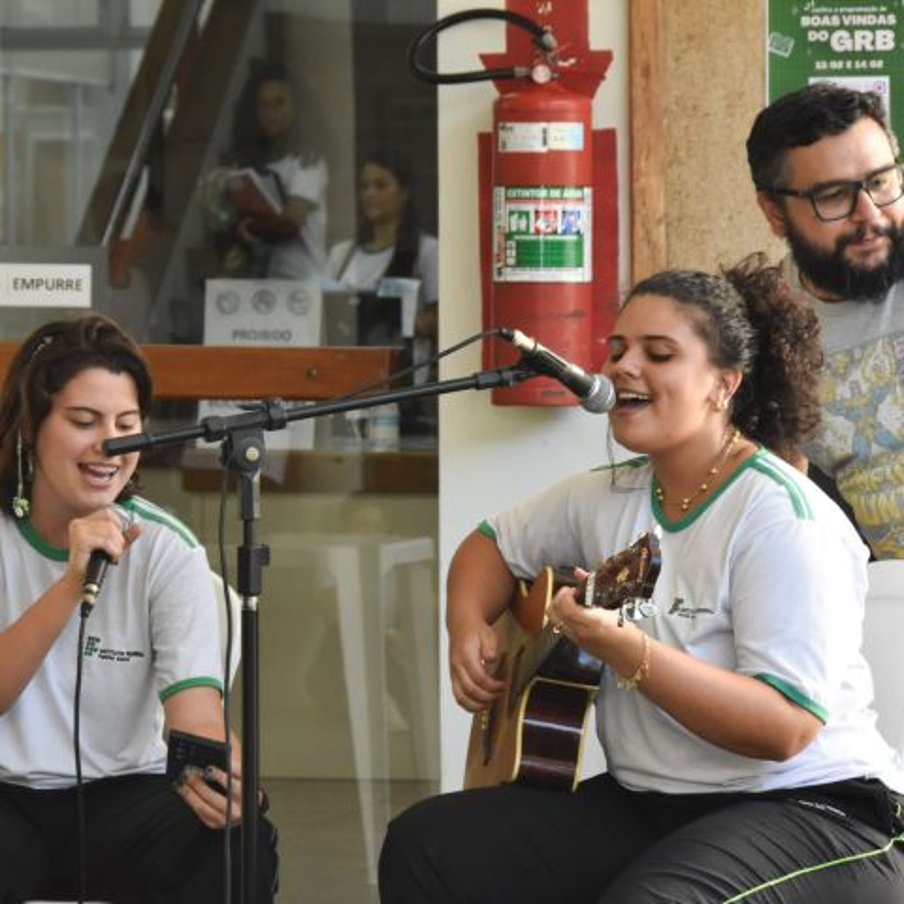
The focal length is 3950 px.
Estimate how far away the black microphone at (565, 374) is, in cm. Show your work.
Opposite edges: (496, 333), (615, 397)
Physical size parallel to the image plane: about 15.9 cm
Size in the image = sqrt((615 - 496)^2 + (397 - 333)^2) = 135 px
Depth = focal length * physical size / size in the image = 3950 * 15.9 / 135 = 465.2 cm
